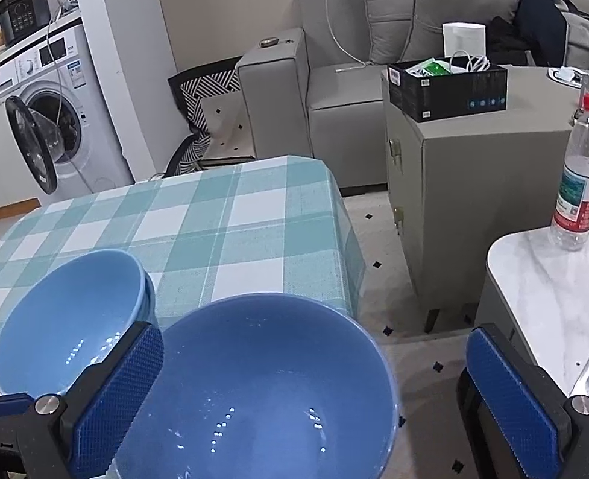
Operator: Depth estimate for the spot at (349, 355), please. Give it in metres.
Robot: The camera is 0.217 m from the spot at (349, 355).
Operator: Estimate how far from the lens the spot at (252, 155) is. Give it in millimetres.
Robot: 1702 mm from the camera.
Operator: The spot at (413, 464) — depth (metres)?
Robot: 0.564 m from the camera.
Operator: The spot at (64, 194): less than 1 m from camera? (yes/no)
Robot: No.
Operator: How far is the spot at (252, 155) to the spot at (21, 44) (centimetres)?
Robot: 126.6 cm
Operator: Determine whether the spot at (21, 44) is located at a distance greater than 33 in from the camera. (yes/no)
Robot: Yes.
